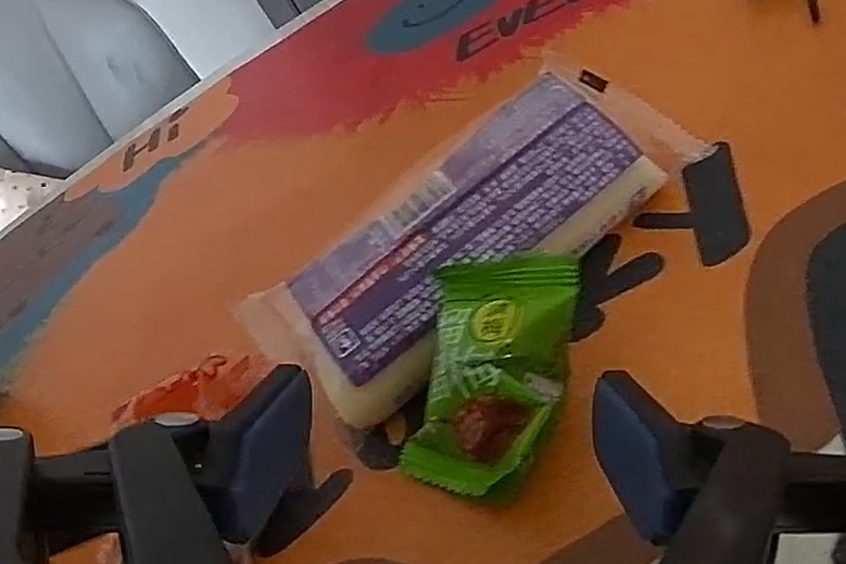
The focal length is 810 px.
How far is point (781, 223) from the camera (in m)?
0.209
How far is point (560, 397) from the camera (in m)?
0.190
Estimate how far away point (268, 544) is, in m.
0.211
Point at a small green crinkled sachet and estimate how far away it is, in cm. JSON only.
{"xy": [495, 371], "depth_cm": 18.5}
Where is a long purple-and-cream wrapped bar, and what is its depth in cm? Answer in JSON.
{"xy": [479, 213], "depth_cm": 22.6}
